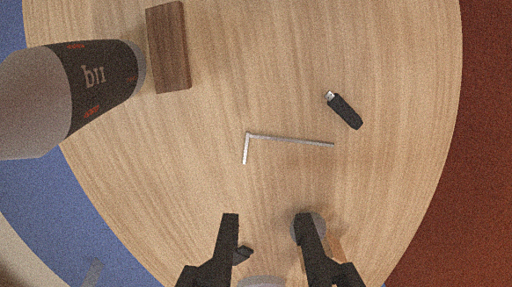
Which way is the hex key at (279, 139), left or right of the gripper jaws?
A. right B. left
A

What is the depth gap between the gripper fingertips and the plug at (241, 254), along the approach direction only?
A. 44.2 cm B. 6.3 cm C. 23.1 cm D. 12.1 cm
B

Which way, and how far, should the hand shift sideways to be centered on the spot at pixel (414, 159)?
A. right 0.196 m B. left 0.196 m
A

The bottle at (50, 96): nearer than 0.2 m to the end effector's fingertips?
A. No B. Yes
B

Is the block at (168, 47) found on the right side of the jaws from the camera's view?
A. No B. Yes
A

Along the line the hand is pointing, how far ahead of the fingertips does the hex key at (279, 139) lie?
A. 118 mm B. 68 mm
B

